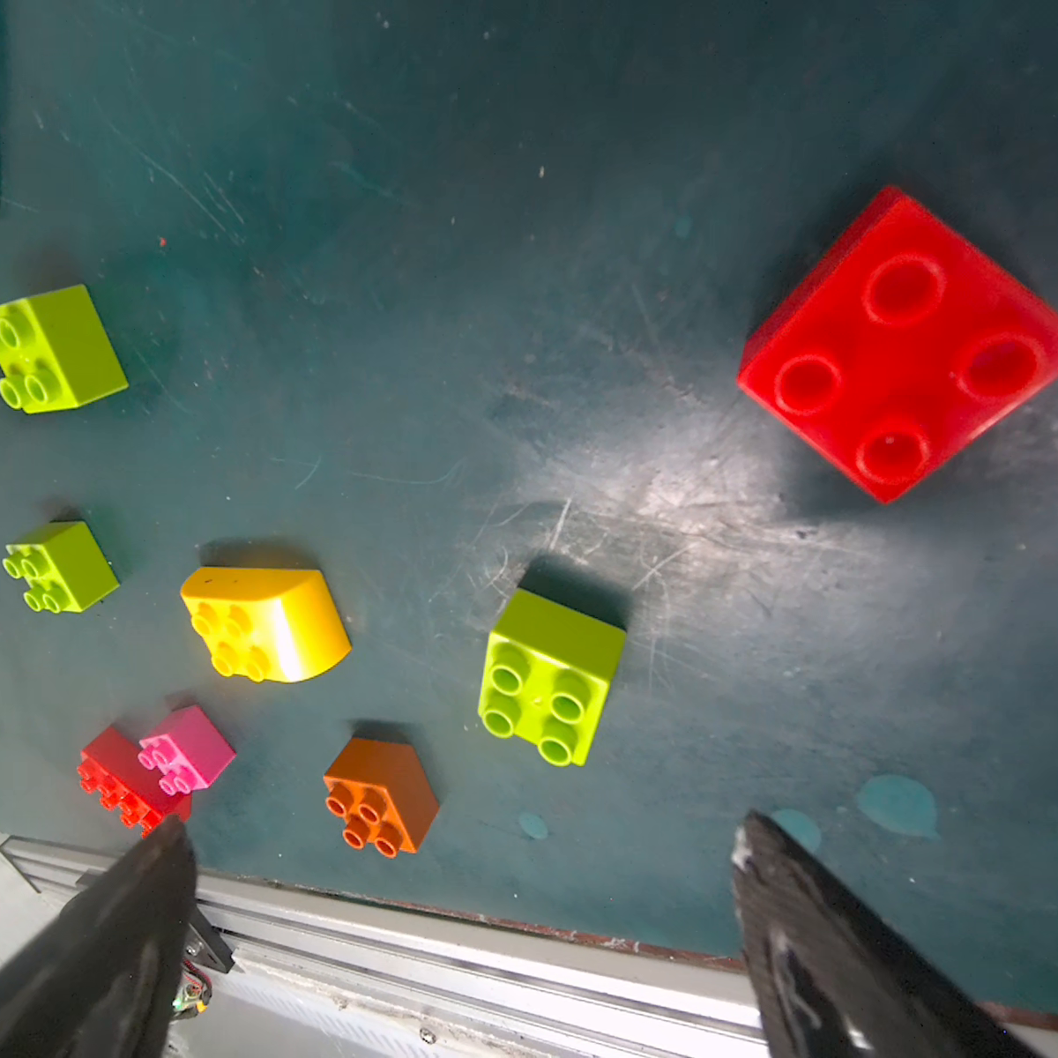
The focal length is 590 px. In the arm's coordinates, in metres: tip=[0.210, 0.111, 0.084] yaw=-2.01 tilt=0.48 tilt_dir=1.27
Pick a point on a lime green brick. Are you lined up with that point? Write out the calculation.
Lime green brick: at (556, 651)
Going straight down, the gripper lands at: (588, 591)
Offset right in the picture: about -0.002 m
Offset up in the picture: about -0.009 m
Picture right, in the arm's axes = (cos(yaw), sin(yaw)) = (cos(-2.01), sin(-2.01)) = (-0.425, -0.905)
Picture up, in the arm's axes = (-sin(yaw), cos(yaw)) = (0.905, -0.425)
Move = offset right * picture right + offset up * picture up = -0.002 * (-0.425, -0.905) + (-0.009) * (0.905, -0.425) = (-0.007, 0.006) m
Target = tip + move = (0.210, 0.111) + (-0.007, 0.006) = (0.203, 0.117) m
Length of the move = sqrt((-0.007)^2 + 0.006^2) = 0.009 m
Lined up (within 0.02 m)? 0.009 < 0.02, so yes
